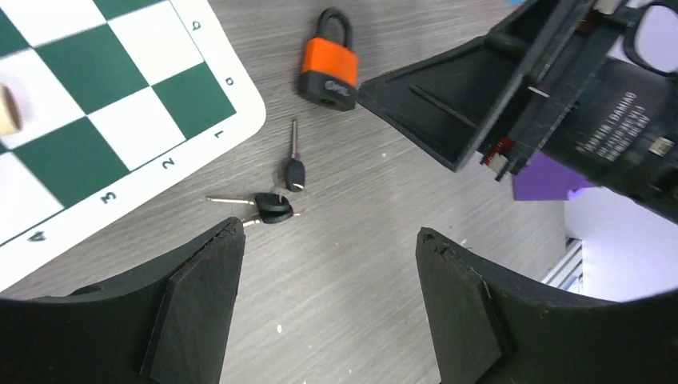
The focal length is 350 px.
Q: Going 0.09 metres along the direction the fingers point: short of the orange padlock at pixel (328, 79) still?
A: yes
Q: How far does the hand need to go straight ahead to be even with the key at pixel (295, 171) (m)?
A: about 0.095 metres
Q: Which side of the fingers is the black shackle at pixel (321, 34) on, and how far over (m)?
A: left 0.010 metres
Q: Question for the scene: gripper goes 0.3 metres ahead in its facing direction — is the black shackle at pixel (321, 34) still beyond it?
A: no
Q: Which way should I jog the tool to line it up with the key at pixel (295, 171), left or right?
A: left
